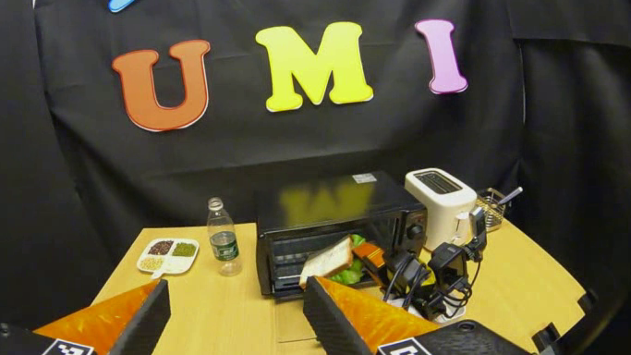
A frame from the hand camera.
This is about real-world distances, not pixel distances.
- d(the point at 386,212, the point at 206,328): 42.4 centimeters
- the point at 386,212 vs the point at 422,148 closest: The point at 386,212
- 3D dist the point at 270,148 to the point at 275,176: 9.9 centimeters
